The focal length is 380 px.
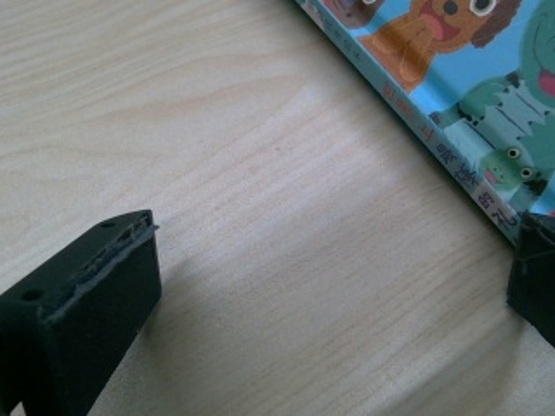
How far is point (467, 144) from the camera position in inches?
3.52

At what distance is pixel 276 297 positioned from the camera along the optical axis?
0.310ft

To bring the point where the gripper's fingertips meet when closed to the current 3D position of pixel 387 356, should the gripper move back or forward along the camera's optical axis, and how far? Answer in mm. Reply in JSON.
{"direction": "back", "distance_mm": 25}

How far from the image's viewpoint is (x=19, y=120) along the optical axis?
0.125 metres

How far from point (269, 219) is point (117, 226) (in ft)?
0.134

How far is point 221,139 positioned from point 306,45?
50 millimetres

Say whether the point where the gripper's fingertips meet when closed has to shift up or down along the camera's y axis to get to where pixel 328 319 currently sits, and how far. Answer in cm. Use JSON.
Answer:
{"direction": "down", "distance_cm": 2.1}

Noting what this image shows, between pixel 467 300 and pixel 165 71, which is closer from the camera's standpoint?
pixel 467 300

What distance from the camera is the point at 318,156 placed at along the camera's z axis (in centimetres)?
11.4

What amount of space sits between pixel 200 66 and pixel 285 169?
53 mm

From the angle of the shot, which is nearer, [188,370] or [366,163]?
[188,370]

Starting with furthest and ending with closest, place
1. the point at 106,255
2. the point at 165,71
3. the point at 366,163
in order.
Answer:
1. the point at 165,71
2. the point at 366,163
3. the point at 106,255

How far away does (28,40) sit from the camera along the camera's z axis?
0.143m

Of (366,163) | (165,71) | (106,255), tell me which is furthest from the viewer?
(165,71)

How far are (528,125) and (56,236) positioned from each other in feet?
0.416

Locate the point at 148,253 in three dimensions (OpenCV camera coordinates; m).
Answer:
(-0.027, 0.010, 0.082)

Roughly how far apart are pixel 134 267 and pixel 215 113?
0.209 ft

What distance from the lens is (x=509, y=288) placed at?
0.295ft

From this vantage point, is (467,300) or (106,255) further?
(467,300)

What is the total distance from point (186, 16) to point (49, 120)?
0.063m

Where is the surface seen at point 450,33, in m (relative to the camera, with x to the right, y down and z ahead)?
(0.048, -0.048, 0.100)

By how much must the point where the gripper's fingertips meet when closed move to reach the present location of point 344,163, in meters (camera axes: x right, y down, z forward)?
(0.003, -0.020, 0.000)

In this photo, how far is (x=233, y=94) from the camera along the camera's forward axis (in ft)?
0.416

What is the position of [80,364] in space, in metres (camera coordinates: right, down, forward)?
(-0.031, 0.025, 0.062)

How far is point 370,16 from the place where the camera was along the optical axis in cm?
12.0

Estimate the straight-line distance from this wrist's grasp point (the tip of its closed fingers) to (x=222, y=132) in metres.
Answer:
0.046

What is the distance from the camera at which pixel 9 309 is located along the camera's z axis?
0.055 meters
